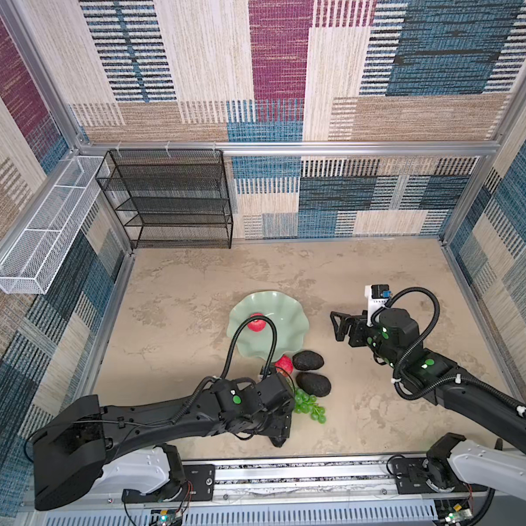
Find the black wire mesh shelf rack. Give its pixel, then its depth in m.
(168, 198), 1.127 m
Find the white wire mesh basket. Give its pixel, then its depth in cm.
(31, 264), 71.6 cm
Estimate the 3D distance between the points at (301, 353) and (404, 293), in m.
0.340
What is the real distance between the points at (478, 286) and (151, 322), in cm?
105.9
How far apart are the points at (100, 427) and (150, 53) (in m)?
0.800
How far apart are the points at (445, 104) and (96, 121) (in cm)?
94.8
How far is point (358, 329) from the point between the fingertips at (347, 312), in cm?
10.7
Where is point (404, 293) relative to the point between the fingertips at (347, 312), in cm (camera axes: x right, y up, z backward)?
9.0, 5.7, 13.6
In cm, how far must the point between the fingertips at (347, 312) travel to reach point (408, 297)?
17.4
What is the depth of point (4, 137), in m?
0.709
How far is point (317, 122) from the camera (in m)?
0.929
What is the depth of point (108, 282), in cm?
114.0
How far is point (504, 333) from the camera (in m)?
0.976
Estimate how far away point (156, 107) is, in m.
0.879
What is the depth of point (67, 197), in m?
0.874
